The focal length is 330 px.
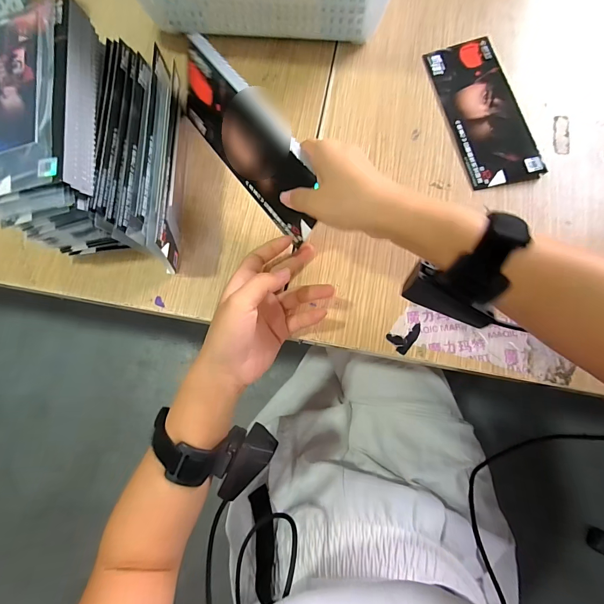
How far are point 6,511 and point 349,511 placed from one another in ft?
3.850

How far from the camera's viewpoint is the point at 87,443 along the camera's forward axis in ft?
3.580

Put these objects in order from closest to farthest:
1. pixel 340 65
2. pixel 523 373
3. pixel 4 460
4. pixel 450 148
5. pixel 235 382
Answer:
pixel 235 382 < pixel 523 373 < pixel 450 148 < pixel 340 65 < pixel 4 460

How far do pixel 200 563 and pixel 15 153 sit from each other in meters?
1.101

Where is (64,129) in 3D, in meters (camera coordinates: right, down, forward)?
(-0.189, -0.137, 0.262)

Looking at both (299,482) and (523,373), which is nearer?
(523,373)

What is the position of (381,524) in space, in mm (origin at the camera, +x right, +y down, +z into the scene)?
(87, 245, 362)

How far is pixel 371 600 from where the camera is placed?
229 millimetres

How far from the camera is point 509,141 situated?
361 mm

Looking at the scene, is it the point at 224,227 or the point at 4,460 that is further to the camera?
the point at 4,460

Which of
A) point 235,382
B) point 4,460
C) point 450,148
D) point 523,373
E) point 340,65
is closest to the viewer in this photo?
point 235,382

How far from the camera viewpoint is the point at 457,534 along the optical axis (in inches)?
14.33

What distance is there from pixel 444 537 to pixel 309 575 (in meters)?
0.151

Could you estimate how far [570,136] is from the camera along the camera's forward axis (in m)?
0.370

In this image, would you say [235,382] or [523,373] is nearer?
[235,382]

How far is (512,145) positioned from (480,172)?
0.154 ft

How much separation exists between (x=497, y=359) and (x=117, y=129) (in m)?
0.411

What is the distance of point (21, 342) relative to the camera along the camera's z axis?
105.5cm

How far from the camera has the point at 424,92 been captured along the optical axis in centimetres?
39.0

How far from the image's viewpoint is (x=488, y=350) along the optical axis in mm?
313

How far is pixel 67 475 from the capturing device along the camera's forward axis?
1056 millimetres

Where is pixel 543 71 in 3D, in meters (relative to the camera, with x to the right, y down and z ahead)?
(0.287, -0.275, 0.392)

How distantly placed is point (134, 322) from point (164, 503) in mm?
1009
